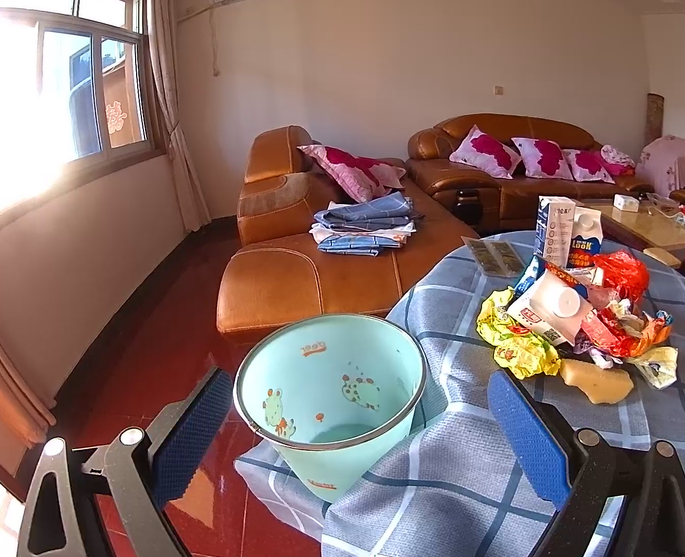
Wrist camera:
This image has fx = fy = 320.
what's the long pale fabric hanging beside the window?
a curtain
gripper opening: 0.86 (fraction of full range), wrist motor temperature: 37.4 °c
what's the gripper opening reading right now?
0.86 of full range
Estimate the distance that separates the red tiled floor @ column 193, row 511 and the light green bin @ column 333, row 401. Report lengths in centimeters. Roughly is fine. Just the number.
65
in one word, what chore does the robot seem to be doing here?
cleaning
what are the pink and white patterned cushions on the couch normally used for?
they're used for leaning on and making the seat more comfortable.
